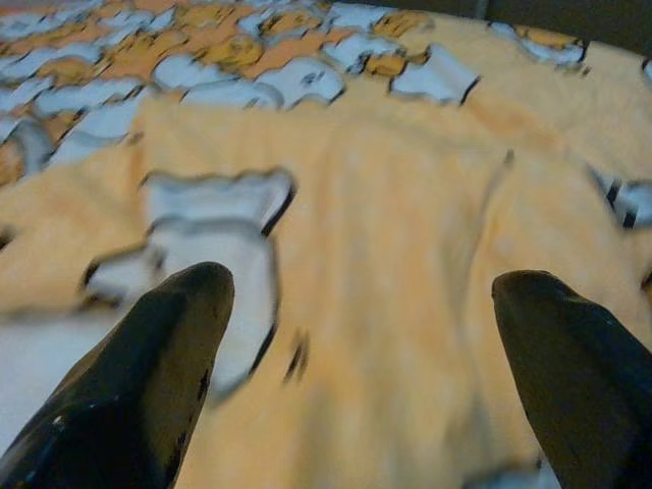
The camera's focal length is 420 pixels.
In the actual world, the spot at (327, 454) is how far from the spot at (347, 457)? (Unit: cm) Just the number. 1.0
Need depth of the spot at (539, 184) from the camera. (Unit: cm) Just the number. 28.1
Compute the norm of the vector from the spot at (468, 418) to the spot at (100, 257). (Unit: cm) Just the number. 24.7
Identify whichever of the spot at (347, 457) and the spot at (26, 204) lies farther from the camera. spot at (26, 204)
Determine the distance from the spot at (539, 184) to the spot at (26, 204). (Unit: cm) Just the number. 37.6
